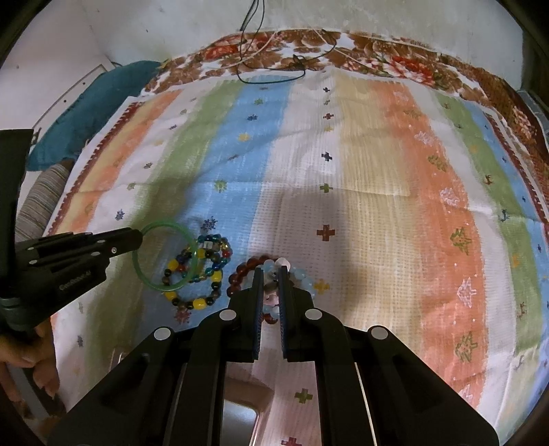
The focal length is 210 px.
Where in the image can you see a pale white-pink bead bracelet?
(270, 286)

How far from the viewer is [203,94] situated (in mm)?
458

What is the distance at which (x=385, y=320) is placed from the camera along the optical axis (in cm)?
17.0

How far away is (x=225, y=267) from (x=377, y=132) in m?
0.314

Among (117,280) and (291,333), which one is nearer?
(291,333)

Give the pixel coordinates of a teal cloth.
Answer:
[102,102]

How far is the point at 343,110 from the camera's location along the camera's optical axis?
33.7 centimetres

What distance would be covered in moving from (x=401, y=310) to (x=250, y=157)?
278 mm

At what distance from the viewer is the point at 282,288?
0.100m

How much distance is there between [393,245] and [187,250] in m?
0.241

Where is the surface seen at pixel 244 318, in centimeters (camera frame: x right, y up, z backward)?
(-1.2, -3.8, -7.9)

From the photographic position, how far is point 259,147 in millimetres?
309

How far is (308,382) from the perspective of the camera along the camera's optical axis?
0.500 ft

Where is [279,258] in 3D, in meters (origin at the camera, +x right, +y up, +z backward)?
(0.006, -0.034, -0.209)

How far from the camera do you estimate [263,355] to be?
173mm

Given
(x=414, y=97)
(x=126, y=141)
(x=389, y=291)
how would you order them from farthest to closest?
(x=126, y=141) → (x=414, y=97) → (x=389, y=291)

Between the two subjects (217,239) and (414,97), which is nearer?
(217,239)

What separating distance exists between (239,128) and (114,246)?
298 mm

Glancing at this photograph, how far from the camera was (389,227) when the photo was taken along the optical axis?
21.6cm
